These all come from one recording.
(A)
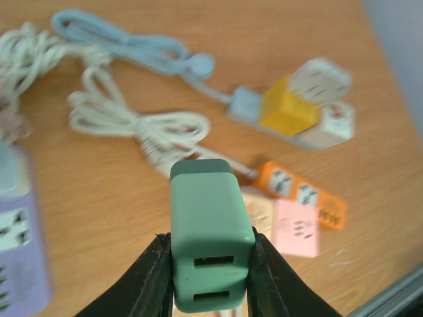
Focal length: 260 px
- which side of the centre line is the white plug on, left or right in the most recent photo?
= right
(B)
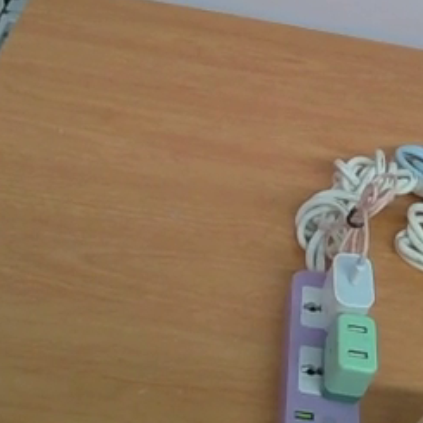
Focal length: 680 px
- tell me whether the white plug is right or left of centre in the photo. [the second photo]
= right
